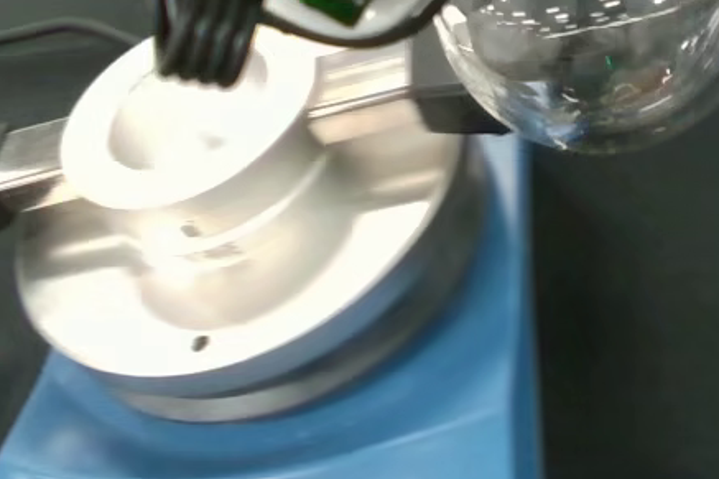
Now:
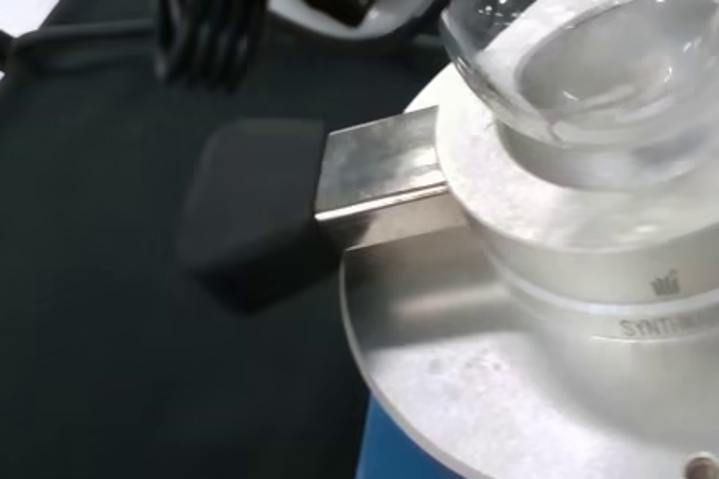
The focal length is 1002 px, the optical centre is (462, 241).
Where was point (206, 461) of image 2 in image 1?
out of view
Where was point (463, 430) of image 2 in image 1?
[73, 327]
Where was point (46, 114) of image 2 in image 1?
out of view
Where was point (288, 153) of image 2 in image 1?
out of view
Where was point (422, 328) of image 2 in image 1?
[64, 265]
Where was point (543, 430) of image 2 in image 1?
[120, 325]
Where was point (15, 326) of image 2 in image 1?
out of view
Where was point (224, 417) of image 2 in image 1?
out of view
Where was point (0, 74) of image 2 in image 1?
out of view
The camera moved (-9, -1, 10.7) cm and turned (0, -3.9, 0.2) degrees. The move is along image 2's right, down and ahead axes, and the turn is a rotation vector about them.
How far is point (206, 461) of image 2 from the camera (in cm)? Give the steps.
Same point in image 1: out of view, so can't triangulate
Estimated depth ≈ 32.0 cm
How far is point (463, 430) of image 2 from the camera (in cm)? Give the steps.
Same point in image 1: (73, 327)
Lens distortion: small
Corrected for the turn = (73, 327) rotated by (0, 3.9, -0.2) degrees = (150, 326)
Disparity in x = 150 − 463 = -313 px
Pixels from centre = 150 − 462 = -312 px
Depth = (focal length × move right − pixels from centre × move ahead) / disparity = (1002 × (-9) − (-312) × 10.7) / (-313) = (-9018 − (-3338.4)) / (-313) = -5679.6 / (-313) = 18.1 cm
